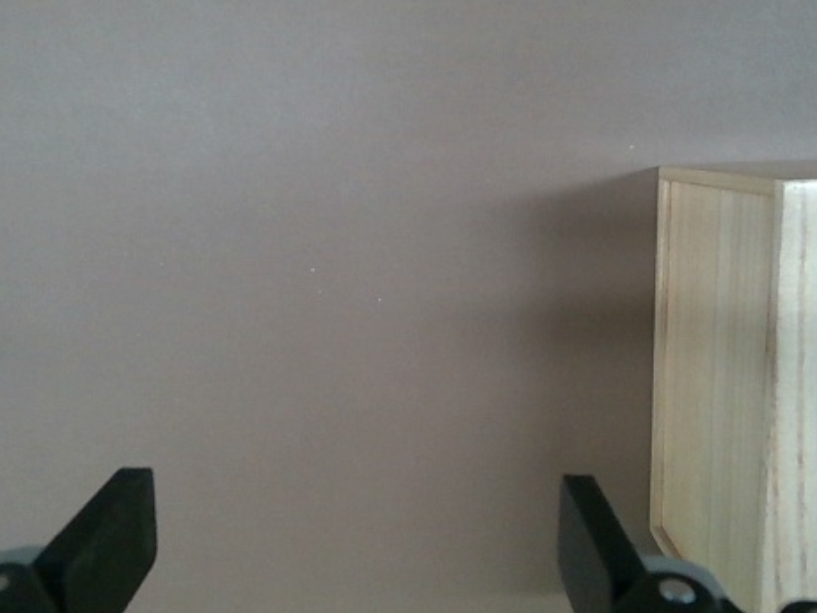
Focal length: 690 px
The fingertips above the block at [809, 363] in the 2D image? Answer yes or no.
no
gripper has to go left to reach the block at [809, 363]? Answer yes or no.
no
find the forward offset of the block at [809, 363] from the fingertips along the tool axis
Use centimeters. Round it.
24
